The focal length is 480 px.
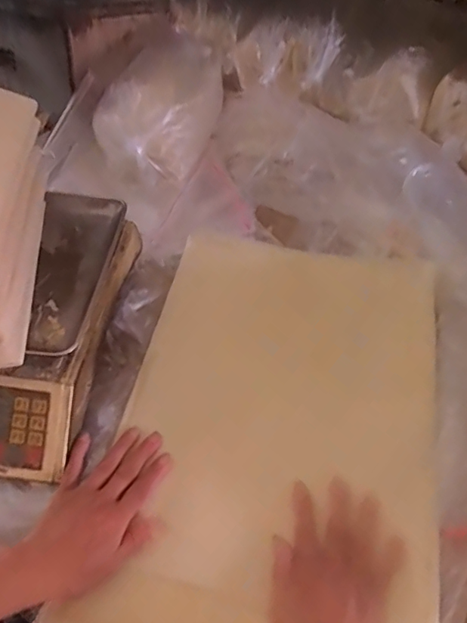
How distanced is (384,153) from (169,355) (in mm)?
482

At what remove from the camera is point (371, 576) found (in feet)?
1.38

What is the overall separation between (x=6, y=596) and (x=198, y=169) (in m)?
0.64

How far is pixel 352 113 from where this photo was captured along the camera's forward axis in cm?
85.7

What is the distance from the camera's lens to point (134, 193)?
76.8cm

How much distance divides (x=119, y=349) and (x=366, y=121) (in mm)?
596

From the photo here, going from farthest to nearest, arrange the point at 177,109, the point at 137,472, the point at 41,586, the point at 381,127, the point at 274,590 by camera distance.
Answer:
the point at 381,127 > the point at 177,109 > the point at 137,472 > the point at 274,590 > the point at 41,586

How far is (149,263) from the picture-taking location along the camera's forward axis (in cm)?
64.9

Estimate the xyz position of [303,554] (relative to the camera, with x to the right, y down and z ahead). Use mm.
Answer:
(64, 223, 440)

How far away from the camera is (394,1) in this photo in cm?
91.2

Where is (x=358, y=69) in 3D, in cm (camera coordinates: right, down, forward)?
(22.1, -42.7, 84.8)

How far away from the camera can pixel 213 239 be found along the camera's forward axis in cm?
67.3

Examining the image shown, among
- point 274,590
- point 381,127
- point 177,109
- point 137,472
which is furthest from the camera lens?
point 381,127

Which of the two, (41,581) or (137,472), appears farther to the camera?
(137,472)

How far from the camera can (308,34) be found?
0.83 meters

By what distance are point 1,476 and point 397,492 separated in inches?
15.18

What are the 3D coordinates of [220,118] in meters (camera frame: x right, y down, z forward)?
(-0.024, -0.354, 0.878)

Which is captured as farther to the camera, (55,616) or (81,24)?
(81,24)

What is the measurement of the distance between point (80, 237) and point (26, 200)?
0.241ft

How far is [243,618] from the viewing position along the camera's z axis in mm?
410

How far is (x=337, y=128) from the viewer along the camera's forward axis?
0.80 meters

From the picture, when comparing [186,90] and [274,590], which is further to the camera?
[186,90]

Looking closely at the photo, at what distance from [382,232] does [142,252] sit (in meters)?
0.34
